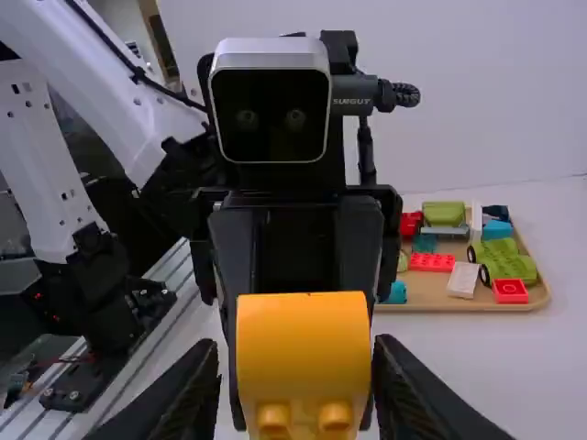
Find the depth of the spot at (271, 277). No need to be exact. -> 7 in.
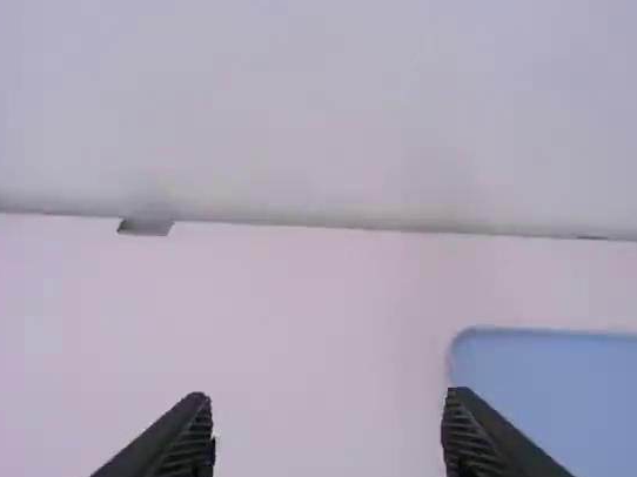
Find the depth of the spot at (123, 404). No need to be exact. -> 16 in.
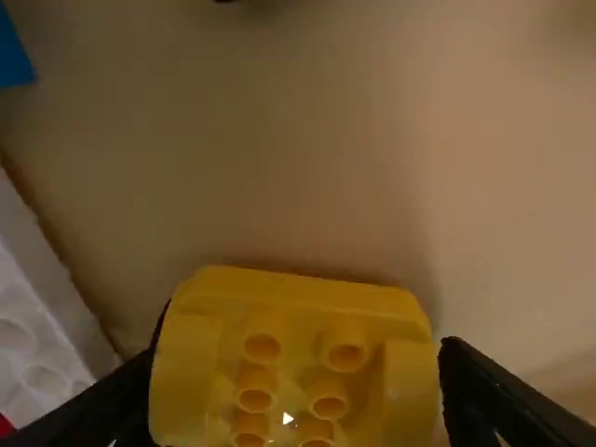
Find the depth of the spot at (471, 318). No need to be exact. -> 4 in.
